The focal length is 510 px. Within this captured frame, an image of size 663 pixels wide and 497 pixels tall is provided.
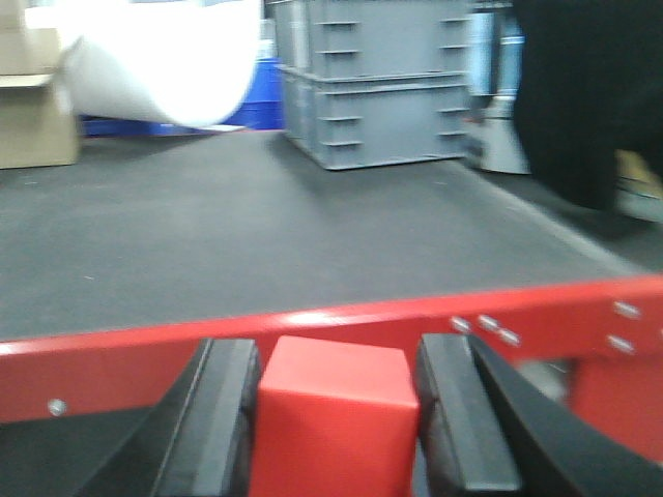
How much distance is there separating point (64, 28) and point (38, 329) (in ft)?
3.713

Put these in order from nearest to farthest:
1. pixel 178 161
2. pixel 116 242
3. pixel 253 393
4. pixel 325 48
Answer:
pixel 253 393
pixel 116 242
pixel 325 48
pixel 178 161

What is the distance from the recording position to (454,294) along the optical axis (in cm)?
74.1

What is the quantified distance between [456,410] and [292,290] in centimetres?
68.0

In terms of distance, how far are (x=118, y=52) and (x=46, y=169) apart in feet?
1.268

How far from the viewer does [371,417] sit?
10.2 cm

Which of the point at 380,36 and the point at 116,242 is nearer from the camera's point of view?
the point at 116,242

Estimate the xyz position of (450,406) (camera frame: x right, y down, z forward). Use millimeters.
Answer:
(21, 31, 89)

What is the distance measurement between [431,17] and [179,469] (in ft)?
4.371

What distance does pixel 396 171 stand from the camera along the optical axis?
1343 mm

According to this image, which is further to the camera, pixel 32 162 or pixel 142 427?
pixel 32 162

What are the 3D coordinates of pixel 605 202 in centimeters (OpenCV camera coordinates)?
(52.7, -5.4, 99.3)

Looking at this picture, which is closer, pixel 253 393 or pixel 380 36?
pixel 253 393

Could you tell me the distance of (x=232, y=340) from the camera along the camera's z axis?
10.8cm

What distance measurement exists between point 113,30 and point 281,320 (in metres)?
1.198

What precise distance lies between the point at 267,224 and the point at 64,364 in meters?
0.475

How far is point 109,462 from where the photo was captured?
7.8 cm

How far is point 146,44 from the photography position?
1425 mm

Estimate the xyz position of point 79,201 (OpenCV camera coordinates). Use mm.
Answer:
(-575, -66, 1169)

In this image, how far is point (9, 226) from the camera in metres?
1.033

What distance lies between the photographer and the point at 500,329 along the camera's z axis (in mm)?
651

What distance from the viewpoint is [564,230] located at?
3.100 ft

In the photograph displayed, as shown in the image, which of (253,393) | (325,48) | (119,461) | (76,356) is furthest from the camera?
(325,48)
